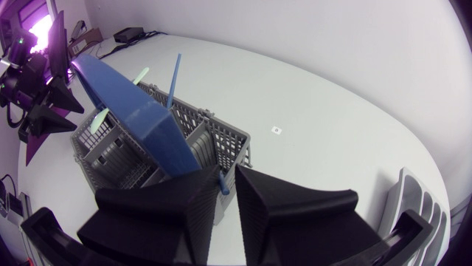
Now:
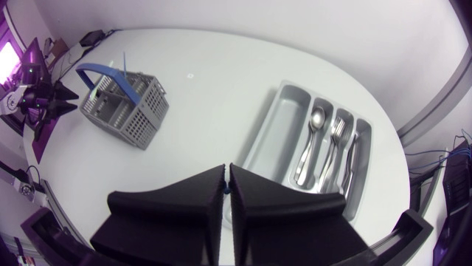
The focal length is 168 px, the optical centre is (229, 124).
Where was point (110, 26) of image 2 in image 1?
[153, 27]
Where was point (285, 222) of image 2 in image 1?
on the gripper
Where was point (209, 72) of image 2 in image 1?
[305, 131]
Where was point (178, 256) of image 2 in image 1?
on the gripper
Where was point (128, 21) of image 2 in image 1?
[177, 25]
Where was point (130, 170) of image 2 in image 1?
out of view
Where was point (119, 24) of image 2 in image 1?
[164, 26]
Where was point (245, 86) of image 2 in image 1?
[354, 163]
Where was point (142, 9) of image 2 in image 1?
[200, 12]
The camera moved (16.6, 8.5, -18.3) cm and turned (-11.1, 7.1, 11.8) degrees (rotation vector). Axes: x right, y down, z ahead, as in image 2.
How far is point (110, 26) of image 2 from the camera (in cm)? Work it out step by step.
In image 1: (153, 27)
Lens distortion: too large to triangulate
Depth by eye: about 77.4 cm
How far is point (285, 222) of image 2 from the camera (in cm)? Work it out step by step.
In image 1: it moves with the camera, so can't triangulate
Depth by eye: about 4.1 cm
